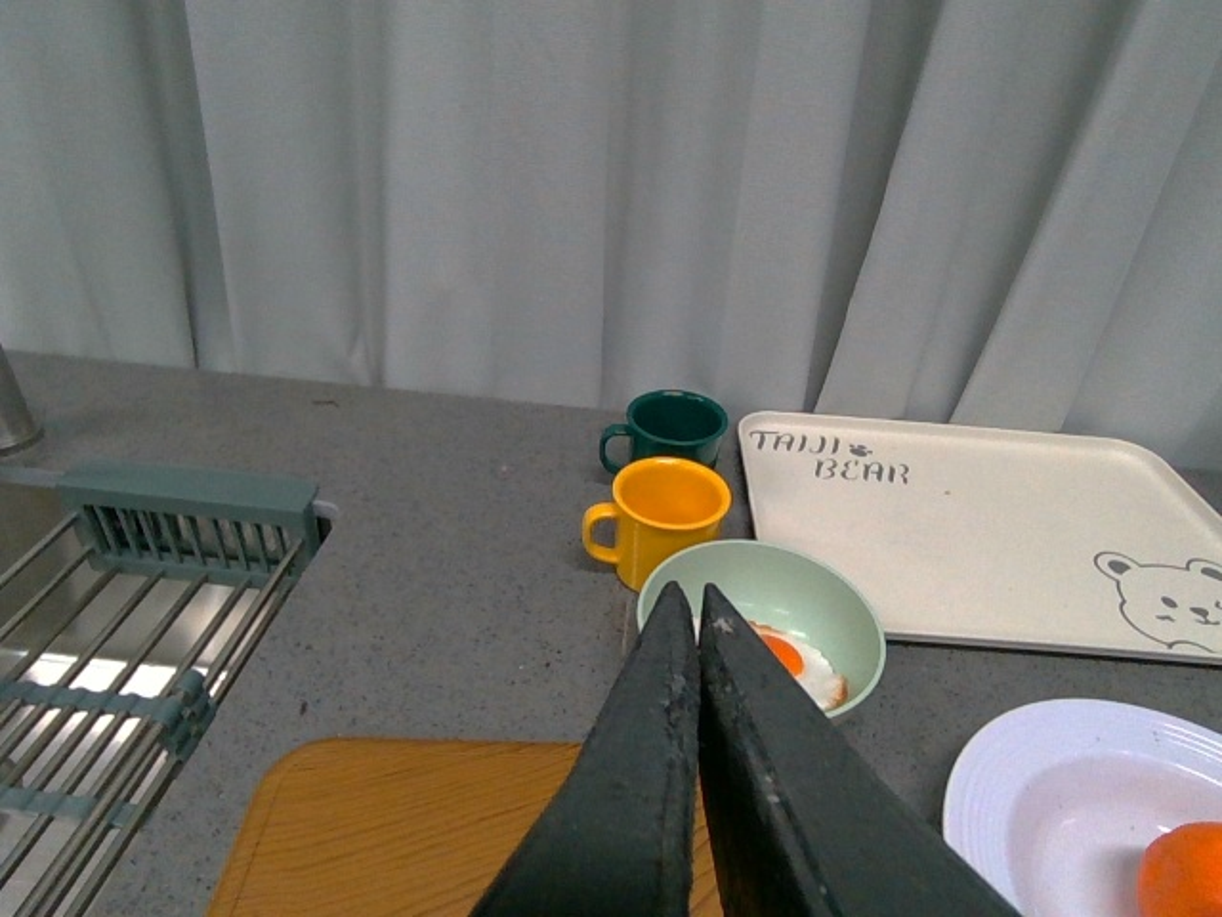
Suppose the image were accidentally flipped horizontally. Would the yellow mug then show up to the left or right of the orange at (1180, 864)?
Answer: right
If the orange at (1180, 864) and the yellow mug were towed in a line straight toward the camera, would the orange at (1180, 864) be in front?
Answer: yes
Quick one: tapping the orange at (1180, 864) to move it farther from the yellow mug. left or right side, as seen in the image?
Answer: left
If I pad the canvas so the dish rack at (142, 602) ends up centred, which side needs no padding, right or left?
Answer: right
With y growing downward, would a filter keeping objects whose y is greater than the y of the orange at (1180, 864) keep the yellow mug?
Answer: no
